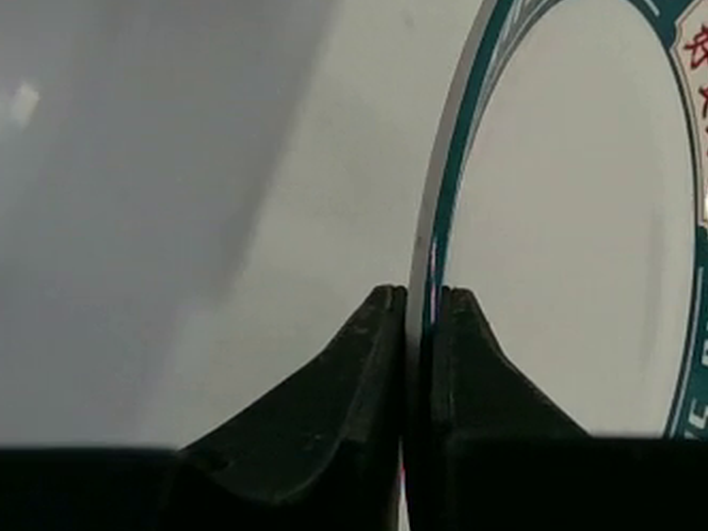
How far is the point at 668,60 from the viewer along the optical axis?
21.7 cm

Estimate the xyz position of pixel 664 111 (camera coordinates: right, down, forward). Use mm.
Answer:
(87, -43, 223)

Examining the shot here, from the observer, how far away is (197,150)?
1.377 feet

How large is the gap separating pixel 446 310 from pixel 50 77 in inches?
11.53

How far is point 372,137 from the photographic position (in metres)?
0.483

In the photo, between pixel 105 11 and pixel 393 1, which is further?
pixel 393 1

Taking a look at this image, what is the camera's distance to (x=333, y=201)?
1.561 feet

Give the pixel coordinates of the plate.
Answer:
(619,182)

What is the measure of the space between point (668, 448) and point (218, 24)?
29.2 centimetres

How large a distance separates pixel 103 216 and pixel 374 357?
313 millimetres

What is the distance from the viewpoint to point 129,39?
1.275ft

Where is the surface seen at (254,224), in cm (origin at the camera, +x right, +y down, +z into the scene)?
(-5.1, -2.2, 44.9)

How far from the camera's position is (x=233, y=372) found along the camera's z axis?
1.498 ft

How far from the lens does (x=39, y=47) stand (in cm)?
36.2

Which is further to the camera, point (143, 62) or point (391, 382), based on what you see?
point (143, 62)

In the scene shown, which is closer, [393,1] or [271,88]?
[271,88]

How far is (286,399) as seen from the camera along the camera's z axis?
0.096 metres

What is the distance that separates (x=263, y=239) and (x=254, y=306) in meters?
0.036
